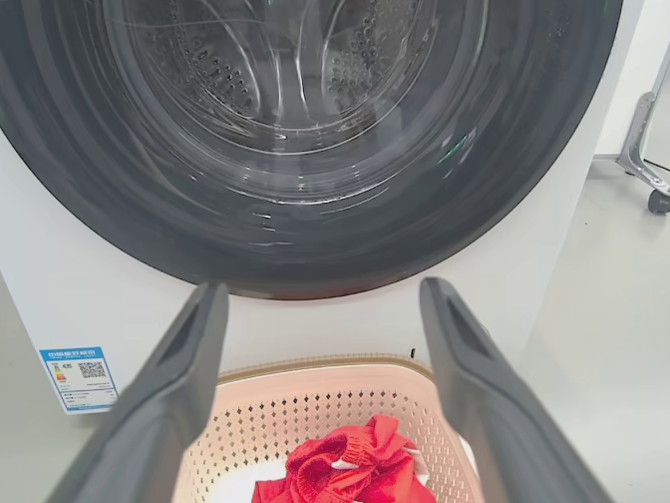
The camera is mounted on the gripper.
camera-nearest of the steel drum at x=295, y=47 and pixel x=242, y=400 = steel drum at x=295, y=47
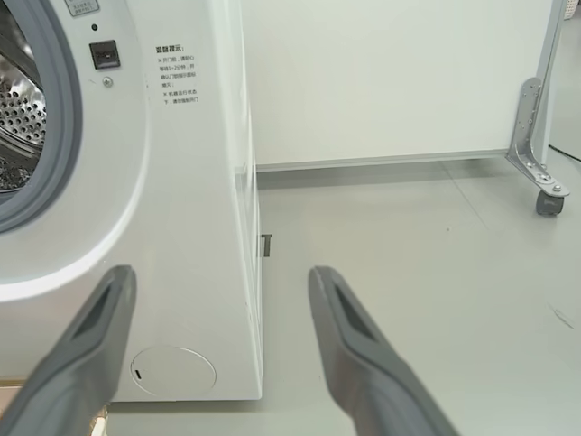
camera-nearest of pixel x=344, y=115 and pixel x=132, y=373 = pixel x=132, y=373
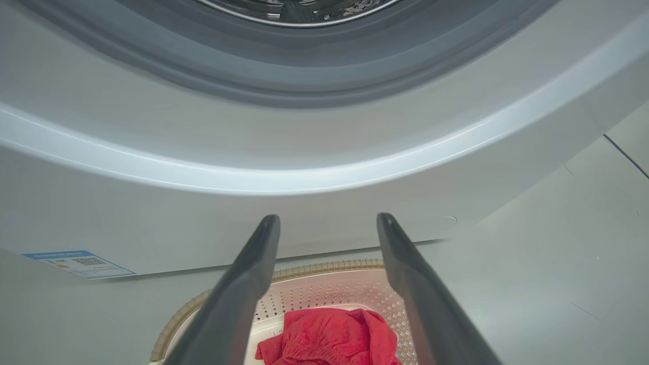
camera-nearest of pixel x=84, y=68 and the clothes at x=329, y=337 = pixel x=84, y=68
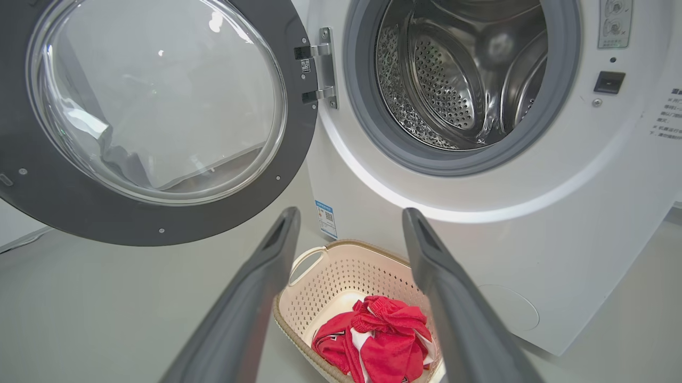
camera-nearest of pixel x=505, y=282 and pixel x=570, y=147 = pixel x=570, y=147
